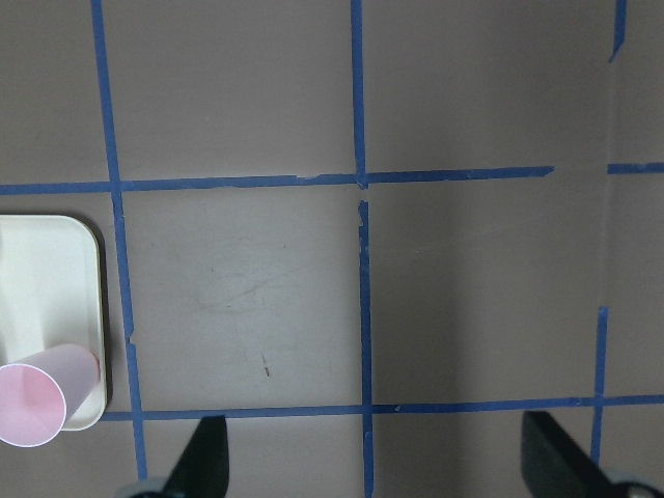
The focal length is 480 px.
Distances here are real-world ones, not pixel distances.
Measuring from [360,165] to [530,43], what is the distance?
0.20 meters

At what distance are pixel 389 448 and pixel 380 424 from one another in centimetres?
2.9

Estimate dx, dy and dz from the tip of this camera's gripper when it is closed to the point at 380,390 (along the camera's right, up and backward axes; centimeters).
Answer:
(3.5, -8.9, -34.4)

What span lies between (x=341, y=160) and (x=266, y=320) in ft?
0.59

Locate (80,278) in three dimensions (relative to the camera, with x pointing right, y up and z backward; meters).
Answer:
(-0.256, -0.028, -0.484)

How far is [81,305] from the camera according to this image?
1.604 feet

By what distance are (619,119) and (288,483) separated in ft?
1.64

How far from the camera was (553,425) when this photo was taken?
0.13m

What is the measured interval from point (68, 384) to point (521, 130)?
1.582ft

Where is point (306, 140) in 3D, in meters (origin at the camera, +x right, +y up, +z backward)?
(-0.027, 0.107, -0.466)

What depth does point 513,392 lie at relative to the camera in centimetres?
50.3

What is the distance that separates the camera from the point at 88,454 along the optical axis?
51.6cm

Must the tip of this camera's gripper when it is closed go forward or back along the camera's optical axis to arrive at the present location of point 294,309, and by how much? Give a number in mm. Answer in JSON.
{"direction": "forward", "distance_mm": 331}

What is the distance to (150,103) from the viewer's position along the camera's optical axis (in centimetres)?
46.1

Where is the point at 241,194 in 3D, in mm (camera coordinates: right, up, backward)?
(-92, 56, -474)

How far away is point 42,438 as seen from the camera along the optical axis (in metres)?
0.43

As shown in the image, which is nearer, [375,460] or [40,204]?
[40,204]

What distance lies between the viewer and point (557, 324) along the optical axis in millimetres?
492

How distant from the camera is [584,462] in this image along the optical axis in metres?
0.12

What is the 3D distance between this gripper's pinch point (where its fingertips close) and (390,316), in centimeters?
33.5

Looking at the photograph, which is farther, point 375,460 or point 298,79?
point 375,460

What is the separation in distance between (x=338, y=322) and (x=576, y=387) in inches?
10.16

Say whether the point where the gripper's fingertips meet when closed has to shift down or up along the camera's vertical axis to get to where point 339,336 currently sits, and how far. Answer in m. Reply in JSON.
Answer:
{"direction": "down", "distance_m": 0.031}

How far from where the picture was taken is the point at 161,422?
51.1cm
